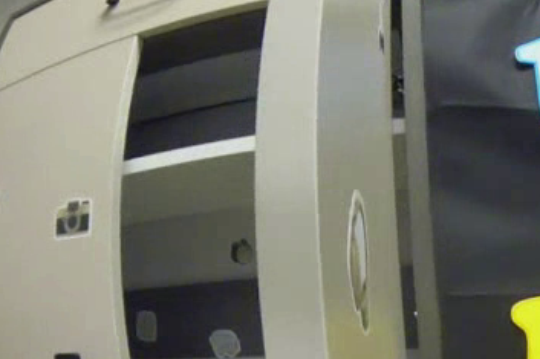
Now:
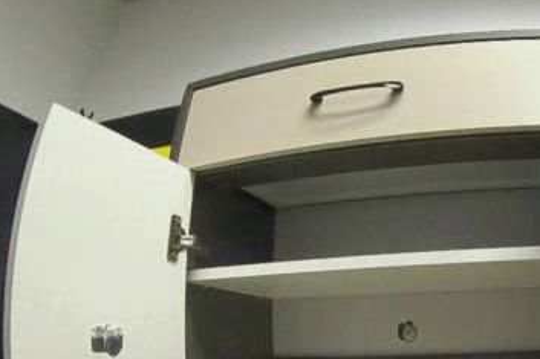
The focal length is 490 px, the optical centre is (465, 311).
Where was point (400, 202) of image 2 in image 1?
[233, 110]
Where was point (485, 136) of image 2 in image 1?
hidden
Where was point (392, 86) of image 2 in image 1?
out of view
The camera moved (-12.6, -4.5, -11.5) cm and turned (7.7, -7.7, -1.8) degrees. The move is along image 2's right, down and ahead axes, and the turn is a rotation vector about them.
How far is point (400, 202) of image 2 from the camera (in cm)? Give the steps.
Same point in image 1: (233, 110)
Lens distortion: too large to triangulate
Estimated depth ≈ 77.1 cm
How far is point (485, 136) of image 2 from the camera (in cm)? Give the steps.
Same point in image 1: hidden, so can't triangulate
Estimated depth ≈ 51.4 cm
